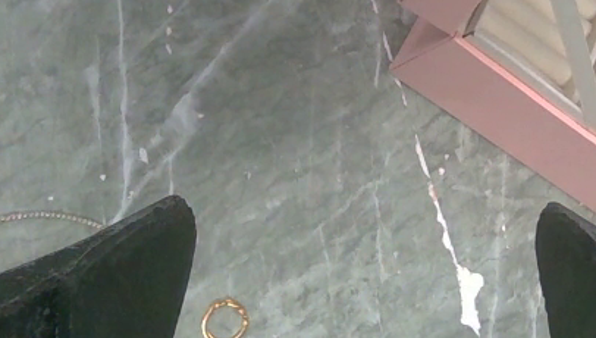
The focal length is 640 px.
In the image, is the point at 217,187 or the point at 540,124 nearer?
the point at 540,124

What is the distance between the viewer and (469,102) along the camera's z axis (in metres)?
0.315

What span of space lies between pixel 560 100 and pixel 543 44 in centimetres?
3.1

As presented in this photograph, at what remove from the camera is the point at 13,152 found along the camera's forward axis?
0.974 feet

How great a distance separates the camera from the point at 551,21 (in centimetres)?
28.6

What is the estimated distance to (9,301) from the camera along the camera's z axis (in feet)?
0.298

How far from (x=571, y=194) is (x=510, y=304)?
2.91 inches

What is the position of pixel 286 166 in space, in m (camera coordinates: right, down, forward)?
(-0.004, -0.001, 0.324)

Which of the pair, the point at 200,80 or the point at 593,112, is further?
the point at 200,80

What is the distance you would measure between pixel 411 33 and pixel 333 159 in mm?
79

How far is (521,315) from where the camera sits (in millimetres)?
350

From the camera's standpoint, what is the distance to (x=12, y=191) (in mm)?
296

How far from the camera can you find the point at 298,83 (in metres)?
0.328

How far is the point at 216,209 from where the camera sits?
1.034 feet

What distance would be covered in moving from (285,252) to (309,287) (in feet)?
0.071

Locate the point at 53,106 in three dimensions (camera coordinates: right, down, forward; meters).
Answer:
(-0.108, -0.029, 0.302)

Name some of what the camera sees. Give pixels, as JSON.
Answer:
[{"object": "gold ring", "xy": [225, 322]}]

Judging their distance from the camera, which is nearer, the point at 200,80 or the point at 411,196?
the point at 200,80
